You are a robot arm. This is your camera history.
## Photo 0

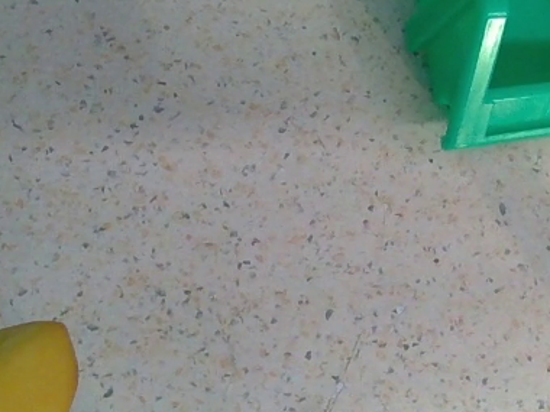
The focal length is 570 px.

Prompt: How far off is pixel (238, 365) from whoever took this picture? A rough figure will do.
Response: 24 cm

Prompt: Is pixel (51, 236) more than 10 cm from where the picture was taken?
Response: Yes

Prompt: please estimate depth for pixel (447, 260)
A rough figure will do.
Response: 25 cm

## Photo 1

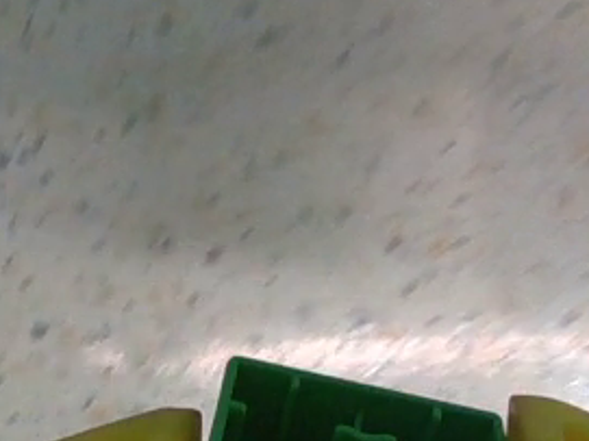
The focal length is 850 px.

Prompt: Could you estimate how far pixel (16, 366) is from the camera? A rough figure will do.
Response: 16 cm

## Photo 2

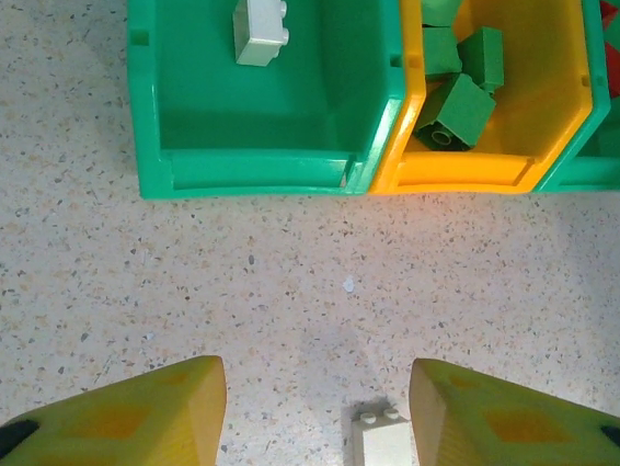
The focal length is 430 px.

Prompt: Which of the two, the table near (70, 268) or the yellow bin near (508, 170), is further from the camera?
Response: The yellow bin

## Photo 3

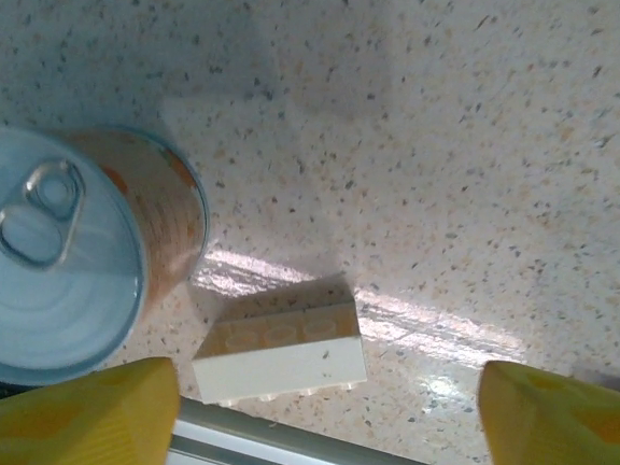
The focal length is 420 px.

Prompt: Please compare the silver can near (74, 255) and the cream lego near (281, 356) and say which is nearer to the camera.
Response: The silver can

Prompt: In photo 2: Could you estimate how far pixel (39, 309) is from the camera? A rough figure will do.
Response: 21 cm

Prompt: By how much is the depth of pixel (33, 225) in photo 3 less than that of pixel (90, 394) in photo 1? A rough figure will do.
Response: 4 cm

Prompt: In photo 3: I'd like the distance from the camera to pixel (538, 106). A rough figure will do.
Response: 16 cm

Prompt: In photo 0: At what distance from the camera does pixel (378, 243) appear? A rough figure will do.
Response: 25 cm

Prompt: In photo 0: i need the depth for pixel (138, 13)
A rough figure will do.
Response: 24 cm

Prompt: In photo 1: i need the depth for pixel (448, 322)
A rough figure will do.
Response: 16 cm

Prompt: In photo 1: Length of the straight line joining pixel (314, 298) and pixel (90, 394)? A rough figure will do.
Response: 5 cm

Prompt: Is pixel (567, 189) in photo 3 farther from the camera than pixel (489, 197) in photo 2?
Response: No

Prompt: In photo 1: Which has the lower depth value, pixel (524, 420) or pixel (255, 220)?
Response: Pixel (524, 420)

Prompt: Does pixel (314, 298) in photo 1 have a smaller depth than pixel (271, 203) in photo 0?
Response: Yes

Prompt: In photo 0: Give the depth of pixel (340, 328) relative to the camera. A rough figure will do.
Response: 25 cm

